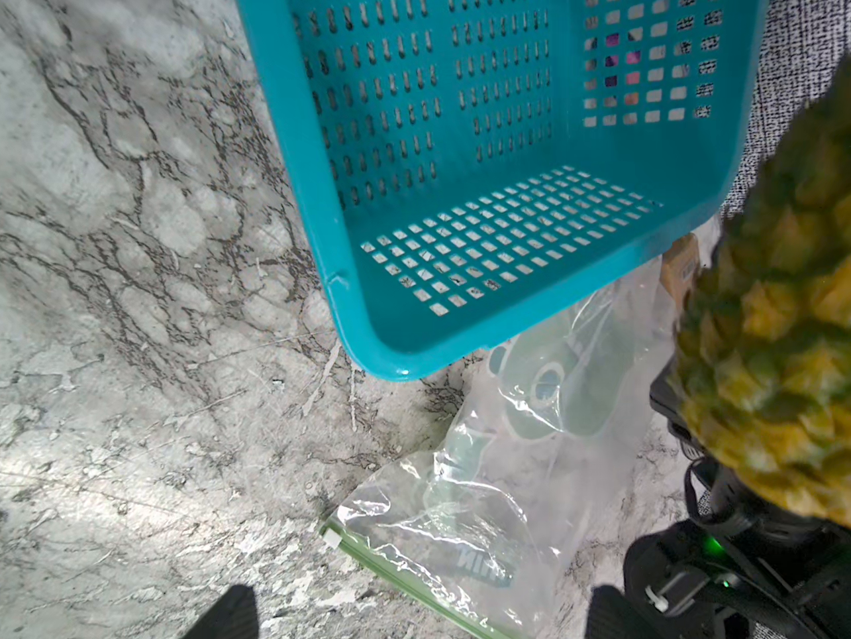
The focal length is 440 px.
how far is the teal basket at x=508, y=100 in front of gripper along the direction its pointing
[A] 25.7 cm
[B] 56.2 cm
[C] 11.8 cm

[A] 25.7 cm

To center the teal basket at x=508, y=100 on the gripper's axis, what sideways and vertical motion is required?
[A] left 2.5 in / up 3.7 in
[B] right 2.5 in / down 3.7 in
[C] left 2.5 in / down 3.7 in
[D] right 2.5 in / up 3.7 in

[D] right 2.5 in / up 3.7 in

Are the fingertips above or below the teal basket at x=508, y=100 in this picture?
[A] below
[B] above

[A] below

